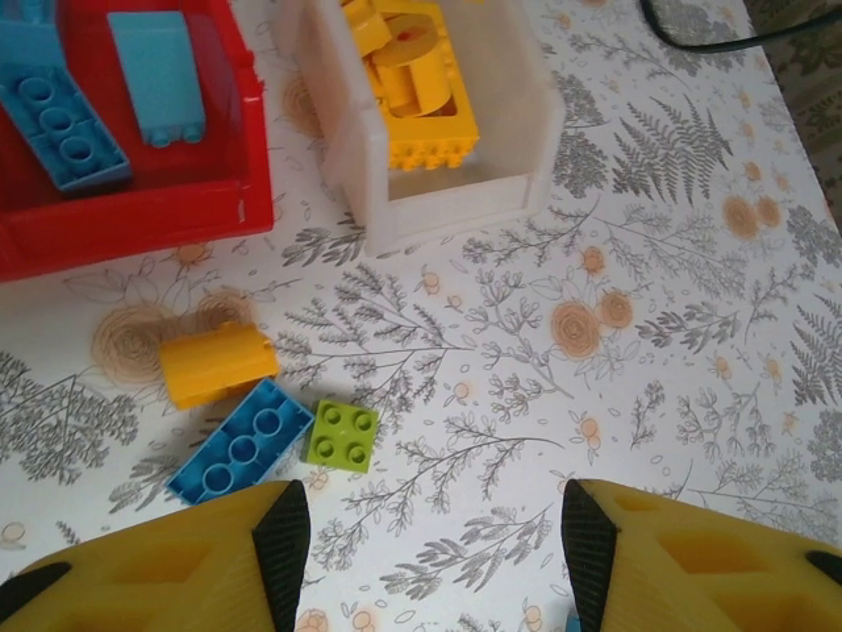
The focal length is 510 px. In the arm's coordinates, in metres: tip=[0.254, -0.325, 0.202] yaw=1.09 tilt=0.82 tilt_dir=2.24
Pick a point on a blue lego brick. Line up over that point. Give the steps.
Blue lego brick: at (150, 38)
Going straight down, the gripper lands at: (287, 479)
Offset right in the picture ≈ -0.081 m
Offset up in the picture ≈ 0.197 m
Picture right, in the arm's axes = (cos(yaw), sin(yaw)) = (cos(1.09), sin(1.09)) = (0.462, 0.887)
Picture up, in the arm's axes = (-sin(yaw), cos(yaw)) = (-0.887, 0.462)
Move = offset right × picture right + offset up × picture up = -0.081 × (0.462, 0.887) + 0.197 × (-0.887, 0.462) = (-0.212, 0.019) m
New position = tip + move = (0.254, -0.325) + (-0.212, 0.019) = (0.042, -0.306) m
Distance to move = √((-0.212)² + 0.019²) = 0.213 m
Lined up before moving (within 0.02 m)? 0.213 ≥ 0.02, so no
